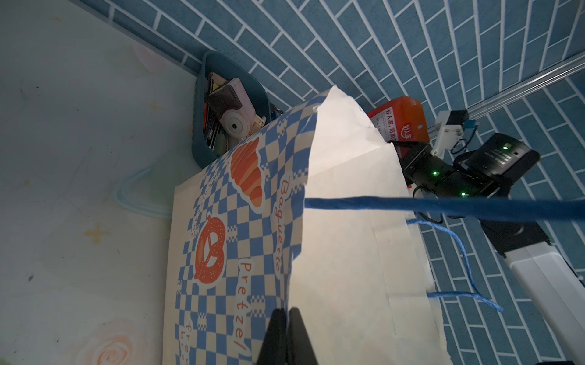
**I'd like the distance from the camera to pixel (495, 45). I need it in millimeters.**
It's about 500 millimeters away.

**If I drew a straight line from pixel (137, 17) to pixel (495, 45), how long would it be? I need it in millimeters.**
It comes to 788 millimeters.

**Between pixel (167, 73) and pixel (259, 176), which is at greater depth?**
Pixel (167, 73), by depth.

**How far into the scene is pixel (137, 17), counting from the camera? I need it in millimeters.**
Around 368 millimeters.

